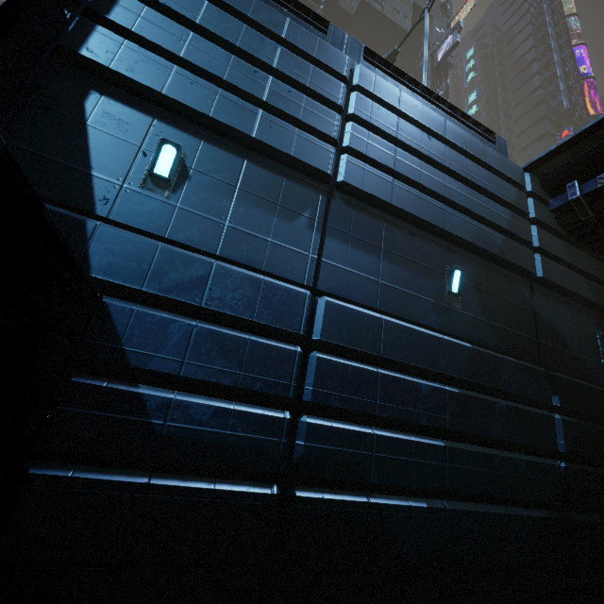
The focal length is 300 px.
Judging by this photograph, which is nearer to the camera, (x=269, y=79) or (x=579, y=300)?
(x=269, y=79)

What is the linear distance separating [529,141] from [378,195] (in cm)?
4991

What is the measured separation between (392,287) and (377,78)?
5.19 metres

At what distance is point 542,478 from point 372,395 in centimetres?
415

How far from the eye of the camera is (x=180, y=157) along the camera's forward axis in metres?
4.83

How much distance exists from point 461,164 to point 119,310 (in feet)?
27.0

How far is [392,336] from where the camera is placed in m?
5.32

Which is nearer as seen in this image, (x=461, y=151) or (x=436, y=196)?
(x=436, y=196)

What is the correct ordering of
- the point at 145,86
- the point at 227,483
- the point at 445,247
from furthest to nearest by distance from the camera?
the point at 445,247 > the point at 145,86 > the point at 227,483

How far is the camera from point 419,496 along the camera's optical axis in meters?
4.89

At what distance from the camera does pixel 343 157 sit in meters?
6.10

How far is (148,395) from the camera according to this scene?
3613 millimetres

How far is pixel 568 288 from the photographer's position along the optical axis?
26.8 ft

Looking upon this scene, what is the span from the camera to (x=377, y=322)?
5270 millimetres

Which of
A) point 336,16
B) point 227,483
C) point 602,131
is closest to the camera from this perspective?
point 227,483

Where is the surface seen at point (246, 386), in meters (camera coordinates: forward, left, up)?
(4.10, 0.75, -1.15)

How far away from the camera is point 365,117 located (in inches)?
261

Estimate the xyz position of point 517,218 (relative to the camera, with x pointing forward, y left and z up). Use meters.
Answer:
(8.06, -5.76, 2.23)

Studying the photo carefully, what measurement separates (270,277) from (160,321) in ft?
6.22

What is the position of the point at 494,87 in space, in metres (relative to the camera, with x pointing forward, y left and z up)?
(50.31, -32.15, 35.77)

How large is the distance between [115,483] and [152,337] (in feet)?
5.31

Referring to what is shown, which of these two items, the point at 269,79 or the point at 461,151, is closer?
the point at 269,79

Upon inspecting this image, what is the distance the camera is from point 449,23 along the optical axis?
3434 centimetres
